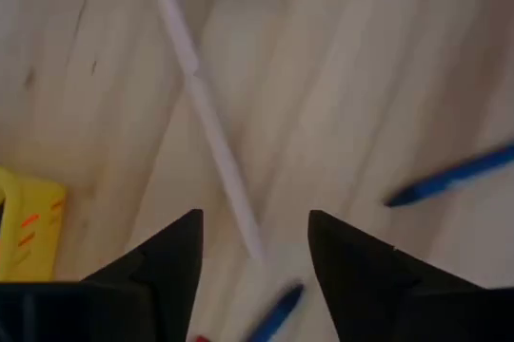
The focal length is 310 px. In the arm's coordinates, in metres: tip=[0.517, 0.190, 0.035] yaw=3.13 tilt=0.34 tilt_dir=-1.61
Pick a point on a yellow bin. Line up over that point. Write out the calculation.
Yellow bin: at (22, 218)
Where the gripper would land: (253, 212)
Error right in the picture ≈ -0.076 m
Error up in the picture ≈ 0.005 m
Picture right, in the arm's axes = (cos(yaw), sin(yaw)) = (cos(3.13), sin(3.13)) = (-1.000, 0.012)
Picture up, in the arm's axes = (-sin(yaw), cos(yaw)) = (-0.012, -1.000)
Move = error right × picture right + error up × picture up = -0.076 × (-1.000, 0.012) + 0.005 × (-0.012, -1.000) = (0.076, -0.006) m
Goal = tip + move = (0.517, 0.190) + (0.076, -0.006) = (0.593, 0.184) m
Distance to move = √(0.076² + (-0.006)²) = 0.076 m
Already lined up (within 0.02 m)? 0.076 ≥ 0.02, so no
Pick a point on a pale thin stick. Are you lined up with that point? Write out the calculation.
Pale thin stick: at (211, 123)
Where the gripper would land: (253, 212)
Error right in the picture ≈ -0.019 m
Error up in the picture ≈ 0.042 m
Picture right, in the arm's axes = (cos(yaw), sin(yaw)) = (cos(3.13), sin(3.13)) = (-1.000, 0.012)
Picture up, in the arm's axes = (-sin(yaw), cos(yaw)) = (-0.012, -1.000)
Move = error right × picture right + error up × picture up = -0.019 × (-1.000, 0.012) + 0.042 × (-0.012, -1.000) = (0.018, -0.042) m
Goal = tip + move = (0.517, 0.190) + (0.018, -0.042) = (0.535, 0.148) m
Distance to move = √(0.018² + (-0.042)²) = 0.046 m
Lined up (within 0.02 m)? 0.046 ≥ 0.02, so no
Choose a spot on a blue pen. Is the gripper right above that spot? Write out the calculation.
Blue pen: at (460, 171)
Where the gripper would land: (253, 212)
Error right in the picture ≈ 0.099 m
Error up in the picture ≈ 0.019 m
Picture right, in the arm's axes = (cos(yaw), sin(yaw)) = (cos(3.13), sin(3.13)) = (-1.000, 0.012)
Picture up, in the arm's axes = (-sin(yaw), cos(yaw)) = (-0.012, -1.000)
Move = error right × picture right + error up × picture up = 0.099 × (-1.000, 0.012) + 0.019 × (-0.012, -1.000) = (-0.099, -0.018) m
Goal = tip + move = (0.517, 0.190) + (-0.099, -0.018) = (0.418, 0.172) m
Distance to move = √((-0.099)² + (-0.018)²) = 0.101 m
Lined up (within 0.02 m)? 0.101 ≥ 0.02, so no
